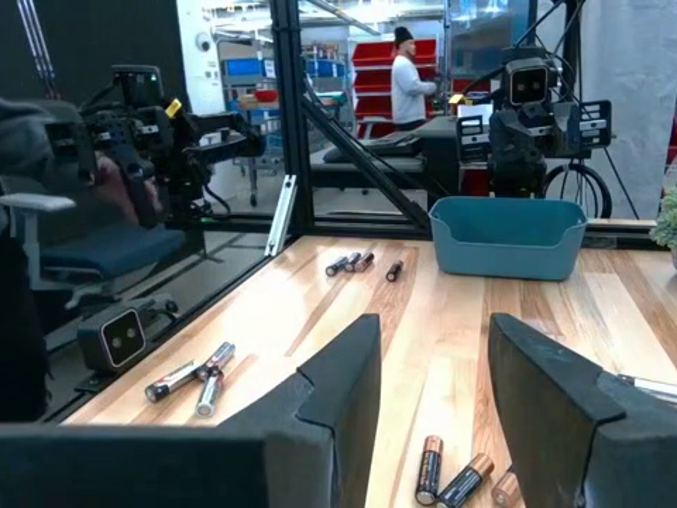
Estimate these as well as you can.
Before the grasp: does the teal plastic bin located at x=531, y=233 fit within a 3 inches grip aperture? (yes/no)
No.
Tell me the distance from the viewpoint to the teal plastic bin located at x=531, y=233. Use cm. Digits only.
67.6
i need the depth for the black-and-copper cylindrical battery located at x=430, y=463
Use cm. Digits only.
29.9
